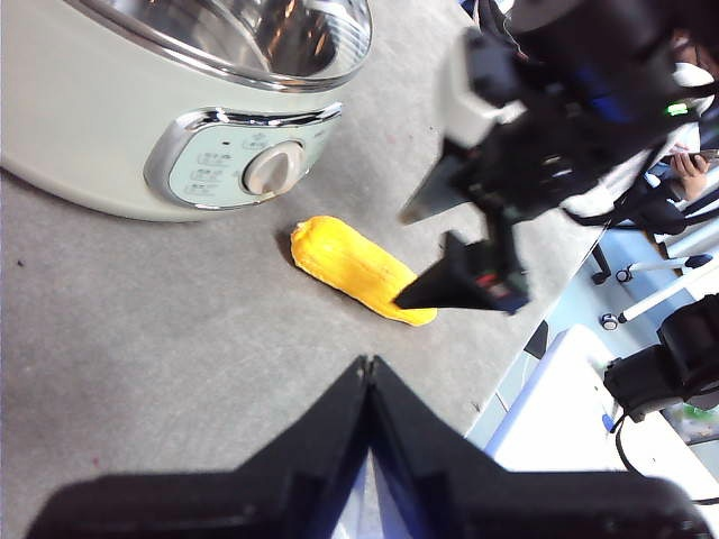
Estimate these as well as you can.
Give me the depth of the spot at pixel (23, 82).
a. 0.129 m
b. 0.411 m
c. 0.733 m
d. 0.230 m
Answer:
d
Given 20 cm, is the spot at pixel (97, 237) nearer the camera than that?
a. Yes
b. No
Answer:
b
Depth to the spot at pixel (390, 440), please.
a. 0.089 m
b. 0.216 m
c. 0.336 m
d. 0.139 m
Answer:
a
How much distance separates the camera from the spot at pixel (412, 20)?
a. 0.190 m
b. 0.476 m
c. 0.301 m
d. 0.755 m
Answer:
d
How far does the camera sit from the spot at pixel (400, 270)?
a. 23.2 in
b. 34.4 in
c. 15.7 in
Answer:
c
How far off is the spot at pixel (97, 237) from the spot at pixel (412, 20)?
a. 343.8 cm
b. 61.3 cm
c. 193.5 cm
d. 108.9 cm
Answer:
b
